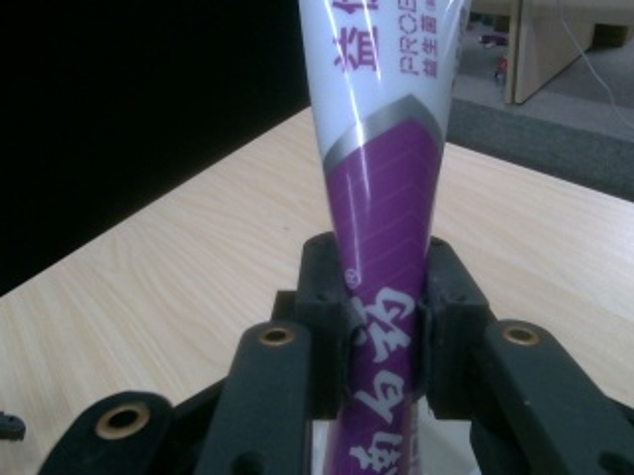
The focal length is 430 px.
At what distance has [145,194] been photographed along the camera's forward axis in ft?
2.274

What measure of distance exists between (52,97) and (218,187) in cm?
26.2

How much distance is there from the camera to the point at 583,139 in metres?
1.448

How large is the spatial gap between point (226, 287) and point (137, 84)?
1.265 ft

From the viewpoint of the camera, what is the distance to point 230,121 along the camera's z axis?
73.0cm

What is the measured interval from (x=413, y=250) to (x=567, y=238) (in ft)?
1.076

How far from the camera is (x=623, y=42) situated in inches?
70.36

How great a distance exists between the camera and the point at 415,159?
83 mm

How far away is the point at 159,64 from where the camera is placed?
0.626 metres

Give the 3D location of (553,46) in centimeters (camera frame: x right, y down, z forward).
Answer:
(92.4, -74.6, 163.8)

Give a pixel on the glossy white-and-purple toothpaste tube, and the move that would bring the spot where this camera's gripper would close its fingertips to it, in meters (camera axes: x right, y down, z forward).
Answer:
(381, 149), offset (0.000, -0.026, -0.029)

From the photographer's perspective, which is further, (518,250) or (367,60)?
(518,250)

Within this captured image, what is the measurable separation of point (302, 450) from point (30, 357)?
0.438m

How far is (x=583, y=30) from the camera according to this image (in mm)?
1713

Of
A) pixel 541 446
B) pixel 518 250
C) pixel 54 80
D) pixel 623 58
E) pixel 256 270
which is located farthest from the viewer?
pixel 623 58

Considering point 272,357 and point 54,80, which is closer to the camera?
point 272,357

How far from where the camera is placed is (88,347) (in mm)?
387

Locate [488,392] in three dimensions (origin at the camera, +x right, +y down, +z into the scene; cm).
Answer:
(2.8, 2.6, 7.0)
